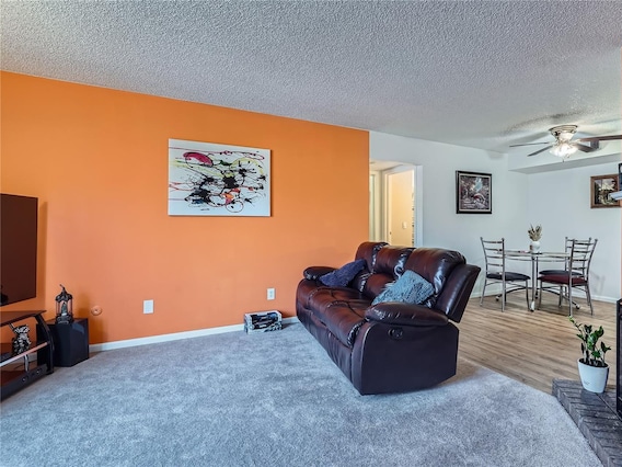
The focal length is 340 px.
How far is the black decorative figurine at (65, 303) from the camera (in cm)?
276.1
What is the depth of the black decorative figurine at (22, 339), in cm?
243.8
